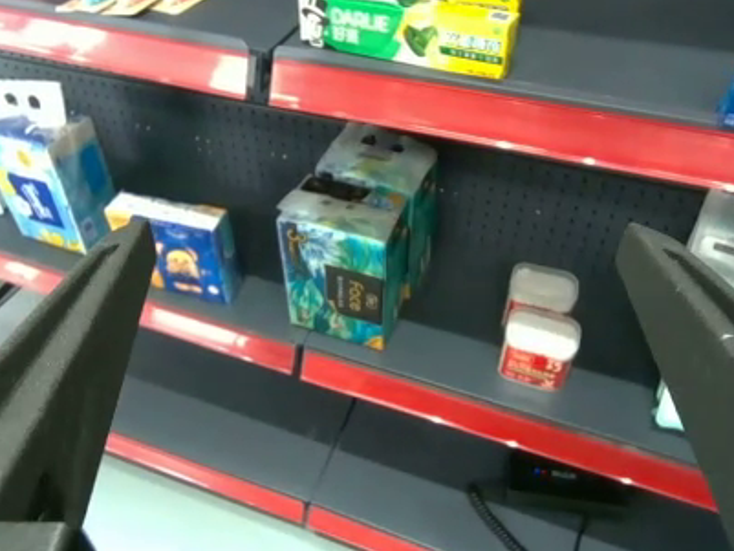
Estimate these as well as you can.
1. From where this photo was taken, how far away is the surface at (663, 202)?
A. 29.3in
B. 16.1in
A.
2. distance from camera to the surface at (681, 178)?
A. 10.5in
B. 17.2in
B.
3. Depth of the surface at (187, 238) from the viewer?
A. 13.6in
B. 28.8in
B.
